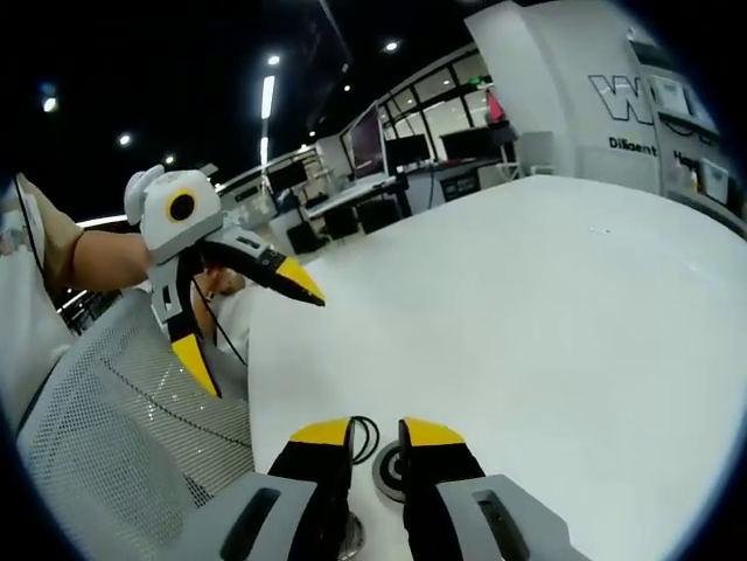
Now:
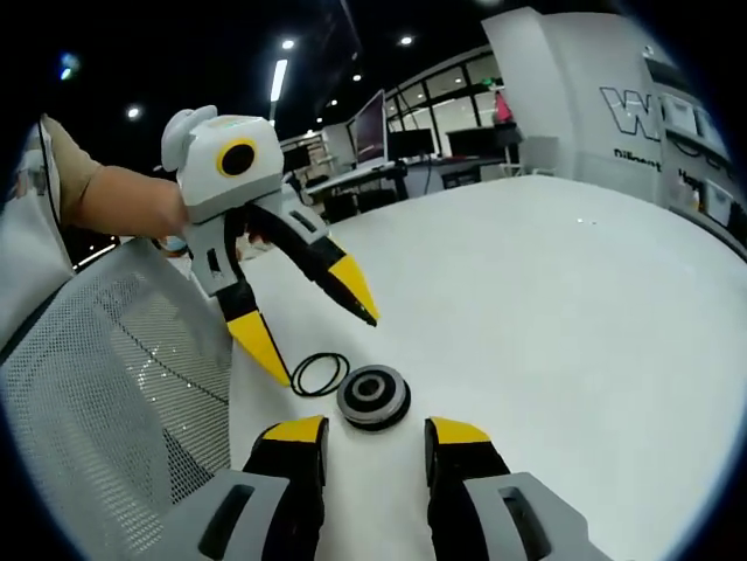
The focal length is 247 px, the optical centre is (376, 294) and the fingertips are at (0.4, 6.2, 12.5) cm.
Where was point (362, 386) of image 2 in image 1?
[395, 465]
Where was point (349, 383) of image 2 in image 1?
[384, 459]
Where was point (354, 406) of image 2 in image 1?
[388, 482]
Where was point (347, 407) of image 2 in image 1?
[381, 480]
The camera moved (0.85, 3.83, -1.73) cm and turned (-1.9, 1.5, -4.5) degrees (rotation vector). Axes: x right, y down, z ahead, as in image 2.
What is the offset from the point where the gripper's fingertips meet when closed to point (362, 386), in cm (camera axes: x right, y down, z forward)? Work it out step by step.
Match in image 1: (395, 465)
Lens distortion: too large to triangulate
Depth by eye ≈ 14.1 cm
Right of the camera ≈ -0.9 cm
Down from the camera ≈ 5.5 cm
Offset = (right, down, depth) - fingertips = (-0.9, 5.5, 14.1) - (0.4, 6.2, 12.5) = (-1.3, -0.7, 1.6) cm
Between the fingers? no
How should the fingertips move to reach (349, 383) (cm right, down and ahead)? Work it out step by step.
Match in image 1: (384, 459)
Lens distortion: too large to triangulate
Depth by eye ≈ 14.5 cm
Right of the camera ≈ -1.7 cm
Down from the camera ≈ 5.5 cm
Offset = (right, down, depth) - fingertips = (-1.7, 5.5, 14.5) - (0.4, 6.2, 12.5) = (-2.1, -0.7, 2.0) cm
Between the fingers? no
